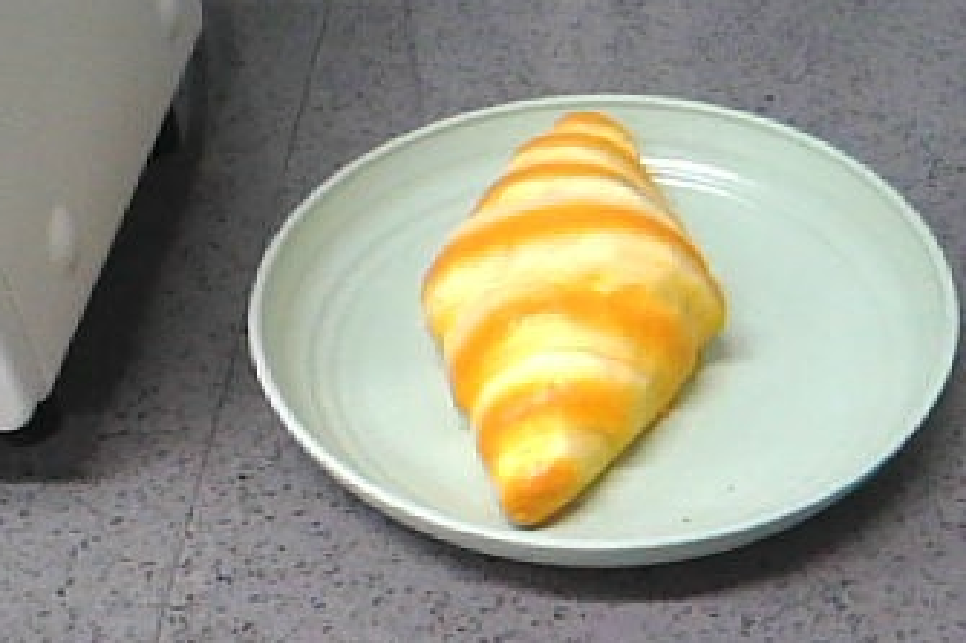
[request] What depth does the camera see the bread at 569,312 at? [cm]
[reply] Somewhere near 36.9cm.
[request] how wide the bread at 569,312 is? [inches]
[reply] Close to 3.0in.
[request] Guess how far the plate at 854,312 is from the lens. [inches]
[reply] I'd say 16.4in.
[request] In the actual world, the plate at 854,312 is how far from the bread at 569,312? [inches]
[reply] That's roughly 3.8in.
